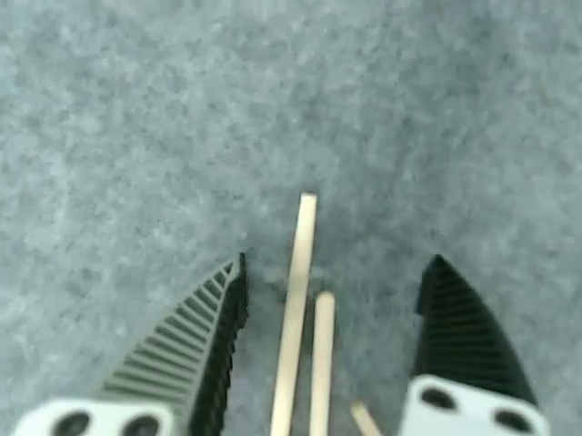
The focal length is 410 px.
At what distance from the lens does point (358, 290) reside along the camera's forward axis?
0.13 meters

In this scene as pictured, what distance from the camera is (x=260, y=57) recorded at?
118 millimetres

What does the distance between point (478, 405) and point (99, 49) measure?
121 millimetres

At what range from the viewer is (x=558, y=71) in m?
0.13

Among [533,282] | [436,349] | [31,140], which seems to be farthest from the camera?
[533,282]

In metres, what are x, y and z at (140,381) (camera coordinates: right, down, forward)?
(-0.029, 0.032, 0.080)

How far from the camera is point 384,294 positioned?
13.1 centimetres

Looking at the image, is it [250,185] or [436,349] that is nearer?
[436,349]

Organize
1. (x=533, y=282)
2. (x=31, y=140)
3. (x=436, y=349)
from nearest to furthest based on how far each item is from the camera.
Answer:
1. (x=436, y=349)
2. (x=31, y=140)
3. (x=533, y=282)

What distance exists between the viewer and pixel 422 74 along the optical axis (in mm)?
125

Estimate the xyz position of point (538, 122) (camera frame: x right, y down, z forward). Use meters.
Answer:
(0.080, -0.031, 0.133)

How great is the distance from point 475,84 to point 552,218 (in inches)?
2.06

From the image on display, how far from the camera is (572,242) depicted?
0.458ft

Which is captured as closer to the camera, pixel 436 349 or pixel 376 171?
pixel 436 349

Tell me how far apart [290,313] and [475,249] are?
0.06 metres

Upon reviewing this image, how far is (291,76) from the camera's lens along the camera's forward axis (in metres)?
0.12

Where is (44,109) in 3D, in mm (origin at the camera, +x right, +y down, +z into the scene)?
(-66, -30, 111)

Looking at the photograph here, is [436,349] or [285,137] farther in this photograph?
[285,137]

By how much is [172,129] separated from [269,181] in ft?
0.10

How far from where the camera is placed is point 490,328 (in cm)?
9.1

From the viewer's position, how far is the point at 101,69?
0.367ft

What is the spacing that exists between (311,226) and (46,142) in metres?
0.08

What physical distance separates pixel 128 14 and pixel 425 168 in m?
0.10
